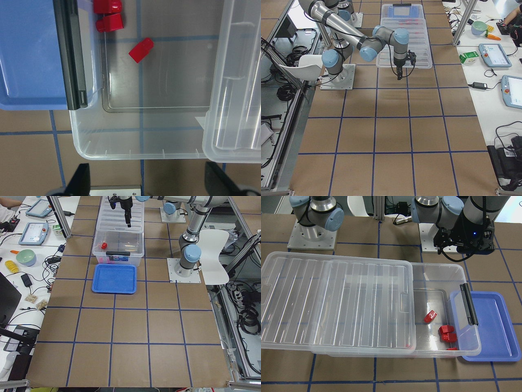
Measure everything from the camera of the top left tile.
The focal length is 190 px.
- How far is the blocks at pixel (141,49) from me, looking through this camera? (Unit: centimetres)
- ~41.2 centimetres
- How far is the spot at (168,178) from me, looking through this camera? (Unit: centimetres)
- ~56.5 centimetres
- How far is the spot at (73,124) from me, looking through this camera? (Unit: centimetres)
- ~32.6 centimetres
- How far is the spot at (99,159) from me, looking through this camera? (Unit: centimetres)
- ~34.2 centimetres
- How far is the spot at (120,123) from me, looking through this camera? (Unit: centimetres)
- ~50.9 centimetres
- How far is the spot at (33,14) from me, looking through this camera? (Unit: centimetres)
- ~42.6 centimetres
